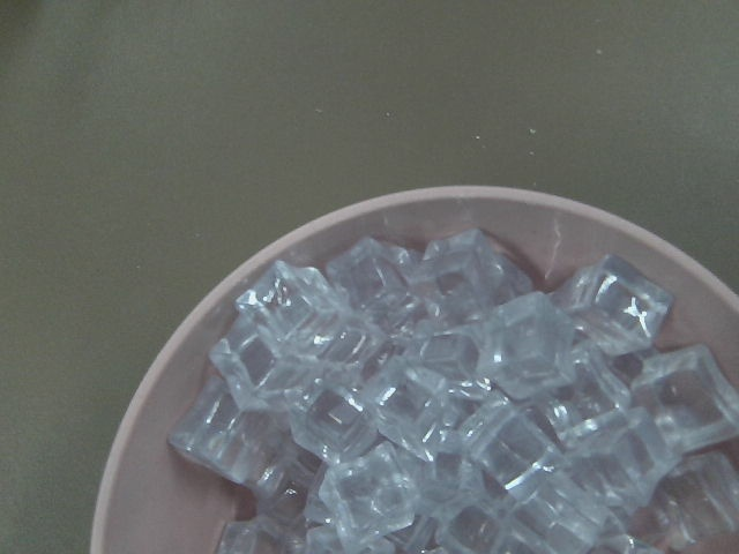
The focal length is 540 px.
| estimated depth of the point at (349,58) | 255 mm. |
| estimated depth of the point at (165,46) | 258 mm. |
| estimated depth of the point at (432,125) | 251 mm. |
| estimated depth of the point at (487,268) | 175 mm. |
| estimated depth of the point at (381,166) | 250 mm. |
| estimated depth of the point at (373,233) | 161 mm. |
